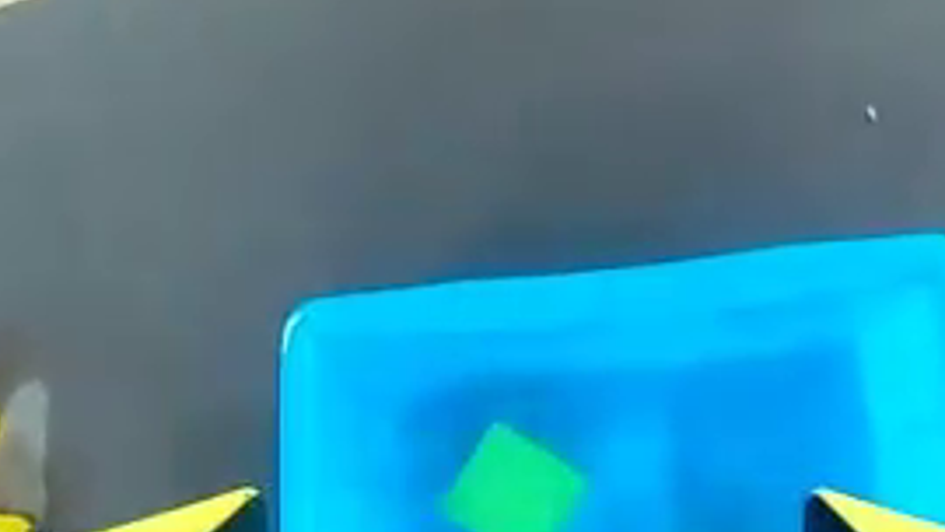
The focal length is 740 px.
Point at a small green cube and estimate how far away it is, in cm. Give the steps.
Pixel: (512, 495)
Edge pixels: (468, 466), (565, 528)
Size in pixels = √((565 − 468)² + (528 − 466)²) = 115 px
Actual size ≈ 3.2 cm
Depth = focal length × actual size / size in pixels = 740 × 3.2 / 115 = 20.6 cm
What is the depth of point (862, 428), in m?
0.21
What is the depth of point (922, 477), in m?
0.18
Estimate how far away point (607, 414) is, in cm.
22.4
